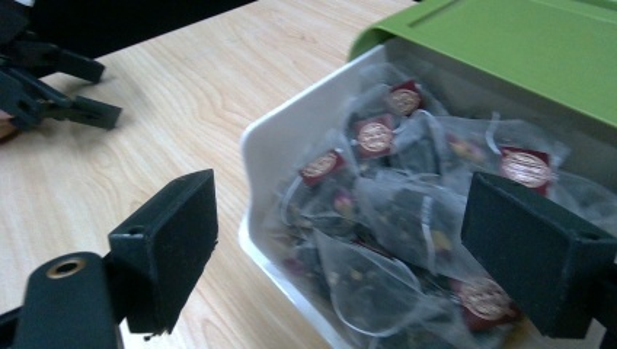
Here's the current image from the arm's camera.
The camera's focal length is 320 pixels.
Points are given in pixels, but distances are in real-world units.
Input: How far off is point (92, 262) from point (381, 34)?
Output: About 163 mm
Input: How far off is point (351, 320) from point (258, 256)?
Output: About 57 mm
Input: How far off is point (542, 156) from point (498, 165)?
Output: About 18 mm
